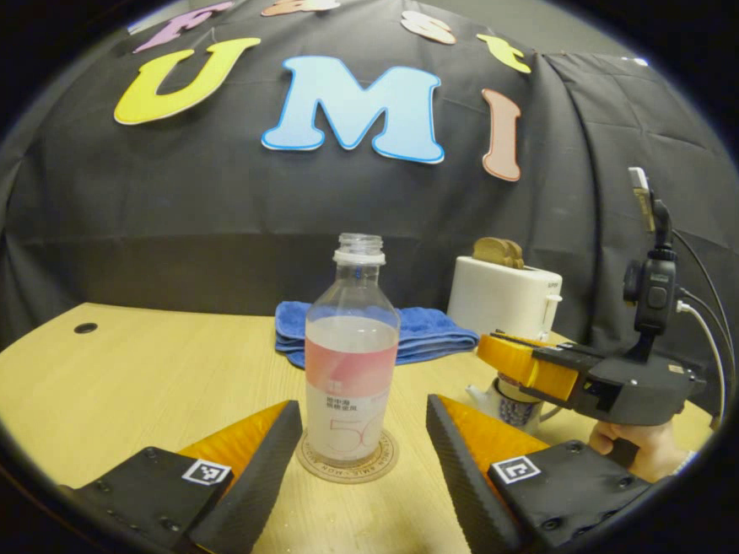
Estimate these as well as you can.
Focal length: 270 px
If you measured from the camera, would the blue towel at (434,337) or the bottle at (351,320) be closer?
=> the bottle
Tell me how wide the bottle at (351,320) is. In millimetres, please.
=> 54 mm
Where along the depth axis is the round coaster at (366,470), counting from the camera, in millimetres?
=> 178 mm
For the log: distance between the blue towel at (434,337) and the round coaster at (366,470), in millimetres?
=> 294 mm
